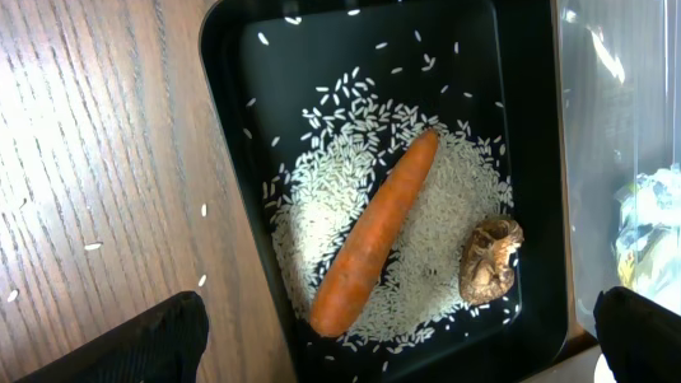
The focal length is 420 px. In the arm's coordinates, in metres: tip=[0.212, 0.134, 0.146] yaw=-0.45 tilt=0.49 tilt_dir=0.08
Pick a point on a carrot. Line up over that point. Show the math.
Carrot: at (353, 276)
Where the gripper would land: (285, 171)
Offset right in the image ≈ 0.030 m
Offset up in the image ≈ -0.058 m
Image right, in the arm's axes = (cos(yaw), sin(yaw)) = (cos(-0.45), sin(-0.45)) = (0.900, -0.435)
Image up, in the arm's axes = (-sin(yaw), cos(yaw)) = (0.435, 0.900)
Move = offset right * image right + offset up * image up = 0.030 * (0.900, -0.435) + (-0.058) * (0.435, 0.900) = (0.002, -0.065) m
Goal = tip + move = (0.212, 0.134) + (0.002, -0.065) = (0.214, 0.069) m
Distance to move = sqrt(0.002^2 + (-0.065)^2) = 0.065 m
Lined up before moving (within 0.02 m)? 0.065 >= 0.02, so no
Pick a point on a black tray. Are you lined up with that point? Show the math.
Black tray: at (477, 5)
Where the gripper would land: (285, 171)
Offset right in the image ≈ 0.121 m
Offset up in the image ≈ 0.096 m
Image right, in the arm's axes = (cos(yaw), sin(yaw)) = (cos(-0.45), sin(-0.45)) = (0.900, -0.435)
Image up, in the arm's axes = (-sin(yaw), cos(yaw)) = (0.435, 0.900)
Move = offset right * image right + offset up * image up = 0.121 * (0.900, -0.435) + 0.096 * (0.435, 0.900) = (0.151, 0.034) m
Goal = tip + move = (0.212, 0.134) + (0.151, 0.034) = (0.363, 0.168) m
Distance to move = sqrt(0.151^2 + 0.034^2) = 0.155 m
Lined up (within 0.02 m)? 0.155 >= 0.02, so no
